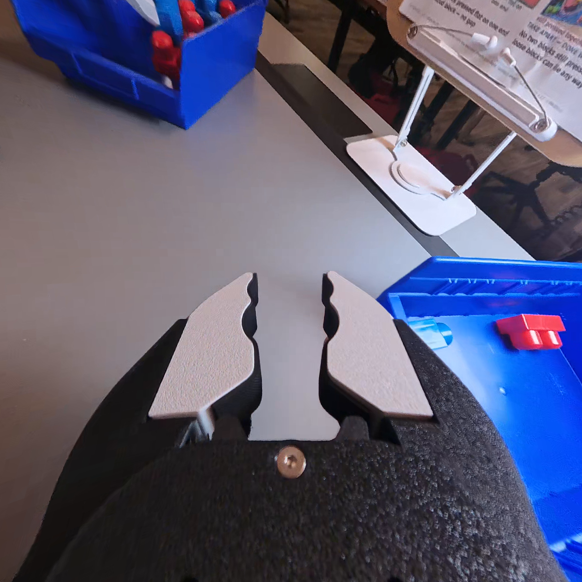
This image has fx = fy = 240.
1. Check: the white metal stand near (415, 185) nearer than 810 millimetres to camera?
Yep.
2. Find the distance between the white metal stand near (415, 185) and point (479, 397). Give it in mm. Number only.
332
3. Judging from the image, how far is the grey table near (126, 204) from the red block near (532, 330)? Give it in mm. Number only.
495
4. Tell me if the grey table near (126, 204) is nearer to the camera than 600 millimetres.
Yep.
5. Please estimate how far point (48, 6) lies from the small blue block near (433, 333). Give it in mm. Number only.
607
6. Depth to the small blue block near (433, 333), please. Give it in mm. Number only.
249
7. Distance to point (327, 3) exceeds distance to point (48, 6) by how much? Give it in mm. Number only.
3095
